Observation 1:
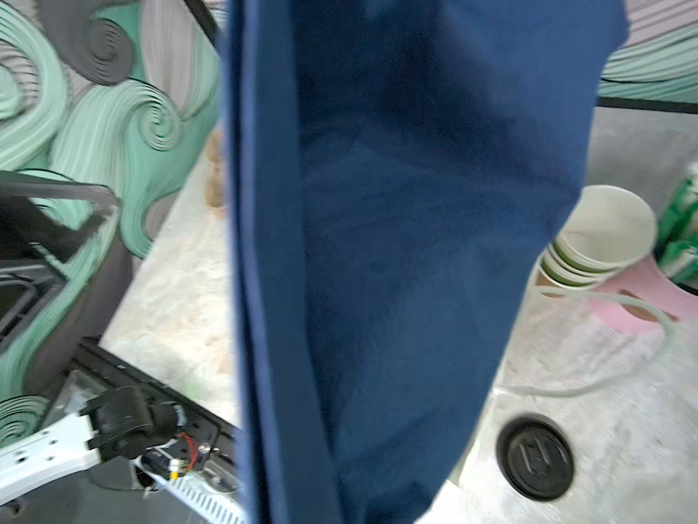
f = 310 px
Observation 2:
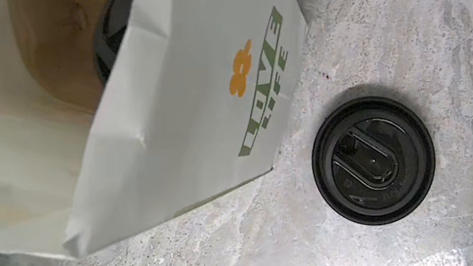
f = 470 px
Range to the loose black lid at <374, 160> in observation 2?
The estimated depth of the loose black lid at <374, 160> in observation 2 from the camera is 13.2 in.
